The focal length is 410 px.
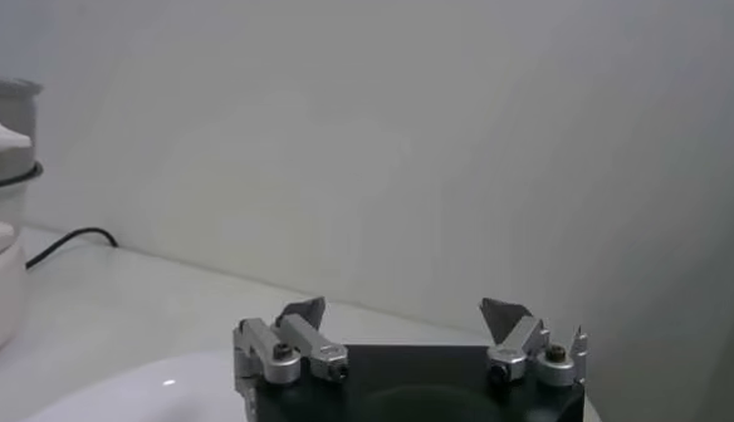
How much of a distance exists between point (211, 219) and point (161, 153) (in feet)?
0.369

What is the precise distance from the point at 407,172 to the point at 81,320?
386mm

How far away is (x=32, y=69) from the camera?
60.2 cm

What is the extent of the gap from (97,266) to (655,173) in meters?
0.709

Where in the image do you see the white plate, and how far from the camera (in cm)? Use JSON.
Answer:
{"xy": [117, 403], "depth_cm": 30.0}

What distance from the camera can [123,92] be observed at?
574 mm

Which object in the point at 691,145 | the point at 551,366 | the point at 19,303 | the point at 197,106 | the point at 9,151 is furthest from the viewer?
the point at 197,106

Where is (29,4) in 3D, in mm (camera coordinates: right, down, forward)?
(-467, -287, 589)

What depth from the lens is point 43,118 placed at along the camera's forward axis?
0.610 m

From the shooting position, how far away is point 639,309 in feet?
1.679

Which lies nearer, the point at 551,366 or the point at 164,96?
the point at 551,366

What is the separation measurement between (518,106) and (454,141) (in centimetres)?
8.6

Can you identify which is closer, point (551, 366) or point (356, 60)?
point (551, 366)

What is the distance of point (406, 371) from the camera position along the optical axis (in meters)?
0.147

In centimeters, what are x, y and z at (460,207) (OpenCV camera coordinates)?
(12.0, -0.4, 52.0)

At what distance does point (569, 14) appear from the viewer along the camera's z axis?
1.501ft

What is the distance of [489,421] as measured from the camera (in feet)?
0.393

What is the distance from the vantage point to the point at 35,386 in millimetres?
327
